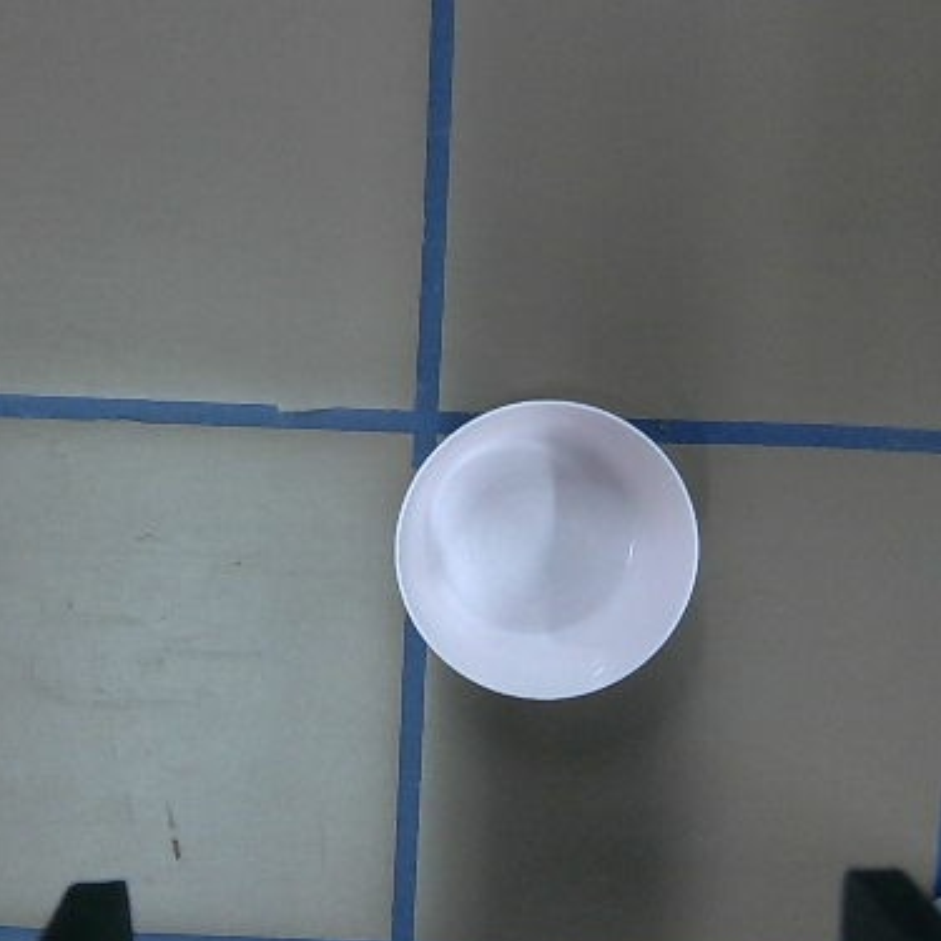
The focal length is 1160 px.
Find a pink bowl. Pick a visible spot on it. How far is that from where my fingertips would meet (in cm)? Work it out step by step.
Where the fingertips would meet: pixel (478, 901), depth ≈ 16.0 cm
Pink bowl: pixel (550, 545), depth ≈ 50.0 cm
Ahead = object depth - fingertip depth = 50.0 - 16.0 = 34.0 cm
Right of the fingertips ≈ 5.8 cm
Down from the fingertips ≈ -3.1 cm
Total distance = sqrt(ahead^2 + right^2 + down^2) = sqrt(34.0^2 + 5.8^2 + (-3.1)^2) = 34.6 cm
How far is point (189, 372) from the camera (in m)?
0.498
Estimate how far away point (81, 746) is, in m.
0.514
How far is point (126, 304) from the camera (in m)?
0.496
